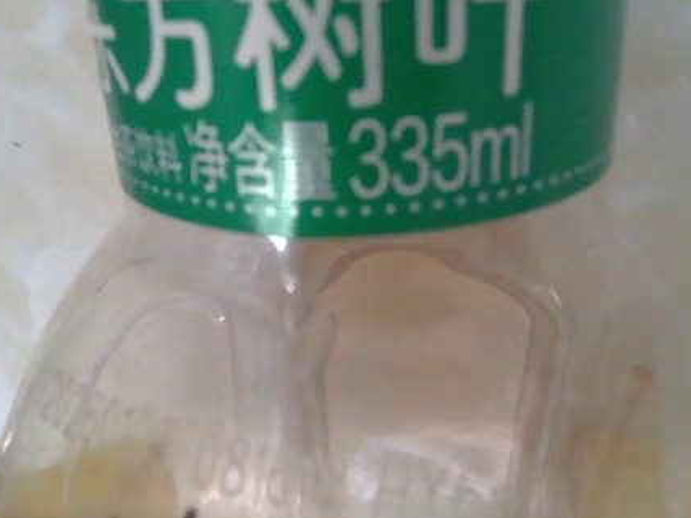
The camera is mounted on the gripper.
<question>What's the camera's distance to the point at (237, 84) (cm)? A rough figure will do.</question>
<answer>7</answer>
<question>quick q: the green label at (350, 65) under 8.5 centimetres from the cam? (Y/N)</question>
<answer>Y</answer>
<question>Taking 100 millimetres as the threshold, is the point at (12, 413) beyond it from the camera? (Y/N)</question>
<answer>Y</answer>
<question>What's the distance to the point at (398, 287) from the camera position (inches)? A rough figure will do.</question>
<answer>4</answer>
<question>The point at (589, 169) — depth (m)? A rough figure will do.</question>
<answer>0.08</answer>
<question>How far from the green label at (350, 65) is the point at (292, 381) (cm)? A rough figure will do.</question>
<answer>5</answer>
